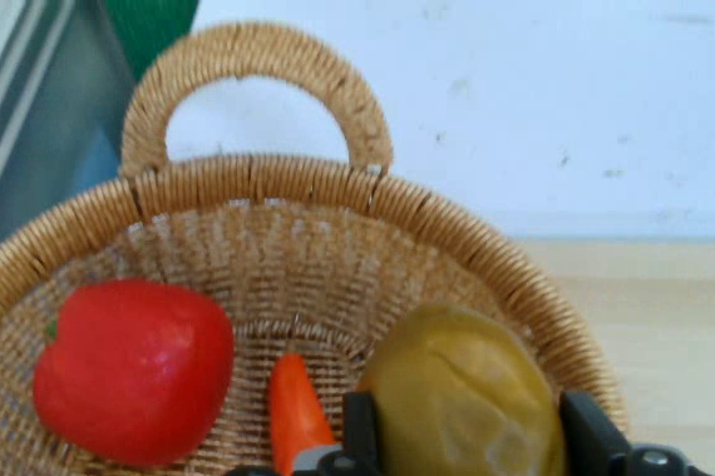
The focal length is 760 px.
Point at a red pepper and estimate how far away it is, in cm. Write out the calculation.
Location: (131, 368)
Edge pixels: (101, 456), (167, 284)
Size in pixels = sqrt((167 - 101)**2 + (456 - 284)**2) = 184 px
Real size ~ 7.1 cm
Distance = focal length * real size / size in pixels = 760 * 7.1 / 184 = 29.3 cm
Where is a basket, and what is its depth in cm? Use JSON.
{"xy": [300, 189], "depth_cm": 31.8}
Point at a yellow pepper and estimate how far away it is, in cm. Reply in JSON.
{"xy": [469, 425], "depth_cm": 16.7}
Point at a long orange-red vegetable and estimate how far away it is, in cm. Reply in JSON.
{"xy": [292, 415], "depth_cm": 30.4}
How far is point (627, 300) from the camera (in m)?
0.361
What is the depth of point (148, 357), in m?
0.280
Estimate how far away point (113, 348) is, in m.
0.280
